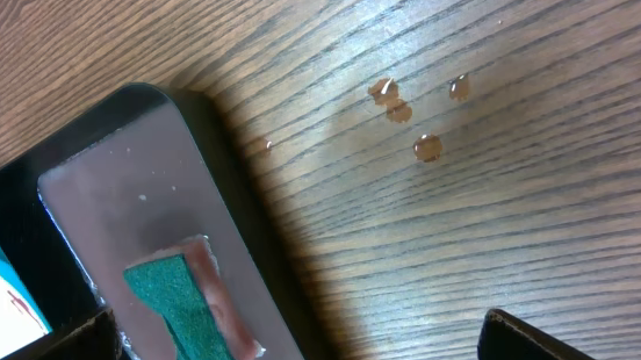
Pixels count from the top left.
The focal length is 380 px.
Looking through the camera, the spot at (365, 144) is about 19.6 centimetres away.
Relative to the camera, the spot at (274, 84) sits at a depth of 19.9 centimetres.
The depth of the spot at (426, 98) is 18.1 centimetres.
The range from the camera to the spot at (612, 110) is 16.4 centimetres.
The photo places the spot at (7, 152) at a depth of 26.9 centimetres.
